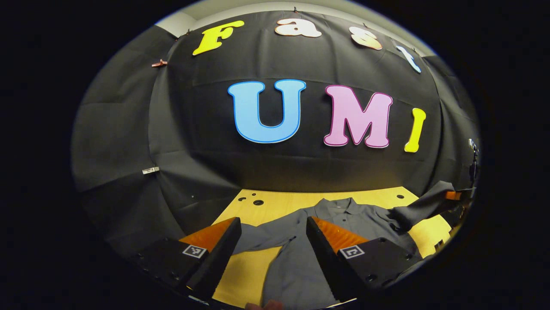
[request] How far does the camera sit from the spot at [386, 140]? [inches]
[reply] 19.6 inches.
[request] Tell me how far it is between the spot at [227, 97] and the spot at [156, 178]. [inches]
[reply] 24.0 inches
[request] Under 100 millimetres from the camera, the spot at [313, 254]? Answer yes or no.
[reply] No.
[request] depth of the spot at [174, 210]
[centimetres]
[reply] Roughly 59.1 centimetres.
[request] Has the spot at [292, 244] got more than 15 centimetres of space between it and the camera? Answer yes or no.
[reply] Yes.
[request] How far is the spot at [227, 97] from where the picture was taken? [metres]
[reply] Its depth is about 0.544 metres.
